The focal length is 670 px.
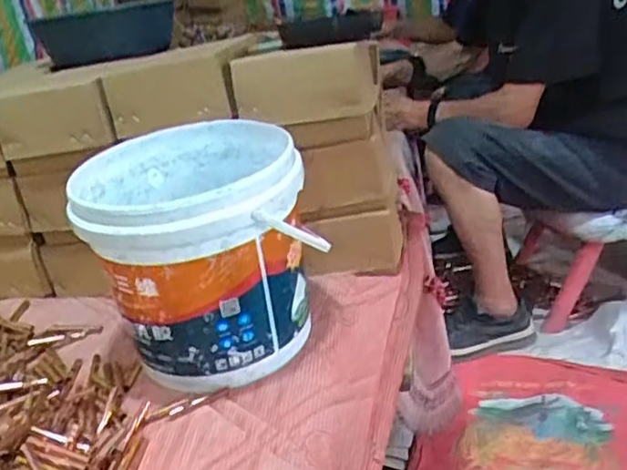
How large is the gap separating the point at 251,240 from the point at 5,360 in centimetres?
31.9

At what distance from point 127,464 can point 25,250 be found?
36.2 centimetres

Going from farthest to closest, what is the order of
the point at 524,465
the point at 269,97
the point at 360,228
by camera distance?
the point at 524,465, the point at 360,228, the point at 269,97

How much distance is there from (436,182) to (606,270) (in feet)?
1.716

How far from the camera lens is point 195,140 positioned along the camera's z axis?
2.253 ft

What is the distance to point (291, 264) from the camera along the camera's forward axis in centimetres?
61.0

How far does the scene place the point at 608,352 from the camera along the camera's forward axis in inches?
53.81

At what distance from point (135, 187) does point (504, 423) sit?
32.64 inches

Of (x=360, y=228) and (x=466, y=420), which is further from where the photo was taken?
(x=466, y=420)

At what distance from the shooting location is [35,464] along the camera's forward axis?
51.6cm

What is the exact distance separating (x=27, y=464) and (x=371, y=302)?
386mm

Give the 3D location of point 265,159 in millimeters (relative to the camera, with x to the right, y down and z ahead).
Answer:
(-49, -77, 680)

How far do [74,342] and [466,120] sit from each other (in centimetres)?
76.4

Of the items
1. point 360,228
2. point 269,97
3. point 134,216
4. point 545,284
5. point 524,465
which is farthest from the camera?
point 545,284

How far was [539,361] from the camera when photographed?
136.0 centimetres

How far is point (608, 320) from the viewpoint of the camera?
143.6 centimetres

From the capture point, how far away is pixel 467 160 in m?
1.194

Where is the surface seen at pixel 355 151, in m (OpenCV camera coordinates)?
(0.044, -0.088, 0.700)

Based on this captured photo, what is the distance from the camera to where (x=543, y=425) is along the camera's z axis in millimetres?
1185

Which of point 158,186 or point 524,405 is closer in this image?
point 158,186

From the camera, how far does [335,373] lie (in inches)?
24.73

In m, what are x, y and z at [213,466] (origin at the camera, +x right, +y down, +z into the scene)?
(-0.079, 0.183, 0.527)

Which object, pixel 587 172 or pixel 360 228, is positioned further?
pixel 587 172
